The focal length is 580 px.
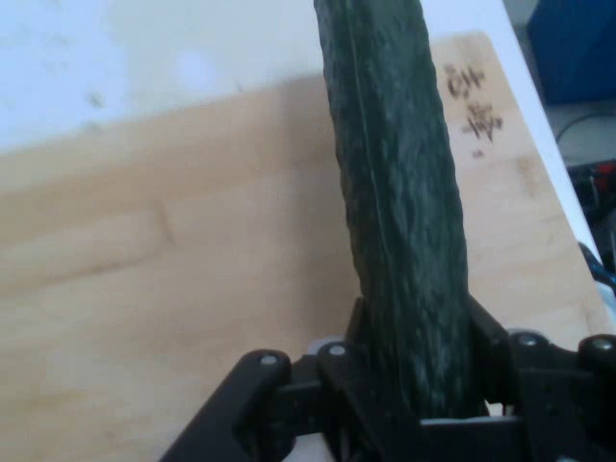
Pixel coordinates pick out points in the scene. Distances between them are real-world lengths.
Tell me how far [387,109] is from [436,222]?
34 millimetres

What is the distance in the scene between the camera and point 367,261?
0.161m

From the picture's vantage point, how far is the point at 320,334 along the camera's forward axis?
0.260 m

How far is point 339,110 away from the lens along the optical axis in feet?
0.564

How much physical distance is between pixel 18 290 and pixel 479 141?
228 mm

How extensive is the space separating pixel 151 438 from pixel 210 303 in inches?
2.42

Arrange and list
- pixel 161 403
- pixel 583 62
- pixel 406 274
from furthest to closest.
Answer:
pixel 583 62 > pixel 161 403 > pixel 406 274

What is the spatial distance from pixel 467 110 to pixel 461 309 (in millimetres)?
163

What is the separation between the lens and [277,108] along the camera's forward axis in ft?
0.960

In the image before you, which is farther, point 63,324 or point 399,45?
point 63,324

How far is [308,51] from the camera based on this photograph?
0.313 meters

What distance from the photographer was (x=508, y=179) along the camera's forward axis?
28.2 cm

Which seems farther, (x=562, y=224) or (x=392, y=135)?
(x=562, y=224)

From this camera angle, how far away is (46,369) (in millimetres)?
258

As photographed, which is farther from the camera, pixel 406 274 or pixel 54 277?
pixel 54 277

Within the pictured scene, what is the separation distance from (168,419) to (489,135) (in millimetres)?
200

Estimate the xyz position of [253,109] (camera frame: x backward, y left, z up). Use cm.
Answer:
(-29.3, 2.8, 6.1)

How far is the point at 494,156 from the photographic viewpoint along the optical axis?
0.285 meters

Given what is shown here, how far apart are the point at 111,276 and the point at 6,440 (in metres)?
0.080

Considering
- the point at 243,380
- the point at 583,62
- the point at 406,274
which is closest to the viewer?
the point at 243,380

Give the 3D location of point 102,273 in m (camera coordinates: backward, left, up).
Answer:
(-0.270, 0.095, -0.020)

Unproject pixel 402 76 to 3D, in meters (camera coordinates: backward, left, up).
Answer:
(-0.165, -0.027, 0.043)

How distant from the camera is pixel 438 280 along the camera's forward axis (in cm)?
15.4
